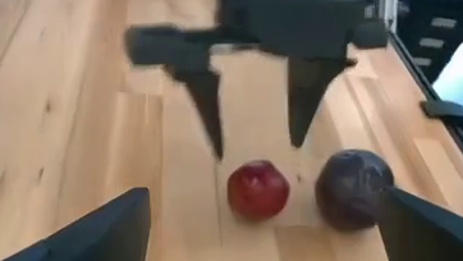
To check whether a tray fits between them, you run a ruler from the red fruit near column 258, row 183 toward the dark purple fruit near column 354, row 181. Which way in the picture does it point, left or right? right
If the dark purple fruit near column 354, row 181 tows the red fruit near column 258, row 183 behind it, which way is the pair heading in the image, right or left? right
